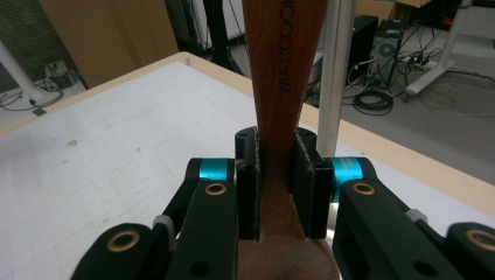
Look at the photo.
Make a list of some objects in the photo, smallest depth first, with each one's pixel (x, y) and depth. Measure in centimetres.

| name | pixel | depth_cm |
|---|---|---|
| metal pole | [339, 25] | 17.2 |
| coiled black cable | [383, 104] | 150.0 |
| brown cardboard box | [107, 40] | 174.1 |
| metal pole | [25, 88] | 190.1 |

